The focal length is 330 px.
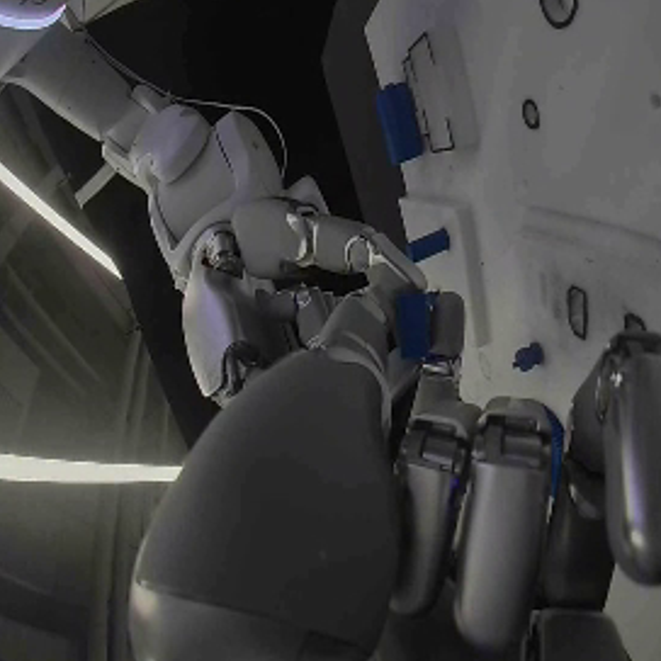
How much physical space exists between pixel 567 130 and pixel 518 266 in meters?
0.086

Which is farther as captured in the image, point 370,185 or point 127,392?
point 127,392

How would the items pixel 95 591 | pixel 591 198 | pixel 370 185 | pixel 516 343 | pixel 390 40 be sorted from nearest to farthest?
pixel 591 198 → pixel 516 343 → pixel 390 40 → pixel 370 185 → pixel 95 591

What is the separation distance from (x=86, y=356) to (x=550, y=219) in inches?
139.43

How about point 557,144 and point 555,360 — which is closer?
point 557,144

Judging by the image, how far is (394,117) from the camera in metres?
0.276

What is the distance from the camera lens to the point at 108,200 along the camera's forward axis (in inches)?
50.46

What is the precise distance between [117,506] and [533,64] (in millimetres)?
3189

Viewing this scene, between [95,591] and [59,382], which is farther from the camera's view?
[59,382]

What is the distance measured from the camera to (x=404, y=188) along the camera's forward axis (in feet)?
1.315

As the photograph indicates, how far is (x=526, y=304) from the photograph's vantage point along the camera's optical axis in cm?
19.1

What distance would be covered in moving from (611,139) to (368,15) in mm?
326

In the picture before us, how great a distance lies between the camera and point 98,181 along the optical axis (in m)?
1.280

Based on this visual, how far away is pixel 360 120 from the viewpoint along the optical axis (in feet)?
1.615

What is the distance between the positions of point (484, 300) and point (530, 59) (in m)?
0.175

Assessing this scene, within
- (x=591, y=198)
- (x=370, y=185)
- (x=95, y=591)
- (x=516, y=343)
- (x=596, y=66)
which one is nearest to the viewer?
(x=596, y=66)

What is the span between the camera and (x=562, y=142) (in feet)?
0.388

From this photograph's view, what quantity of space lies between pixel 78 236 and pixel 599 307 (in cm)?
281.5

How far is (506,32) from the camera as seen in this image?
0.414ft

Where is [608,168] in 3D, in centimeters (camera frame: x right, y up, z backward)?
(10.9, 5.5, -9.7)

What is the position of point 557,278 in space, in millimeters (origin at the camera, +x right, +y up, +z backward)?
(122, 25, -151)

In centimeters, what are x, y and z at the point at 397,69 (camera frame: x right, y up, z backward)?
(6.2, 20.7, -28.4)

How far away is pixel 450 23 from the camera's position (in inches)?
7.02
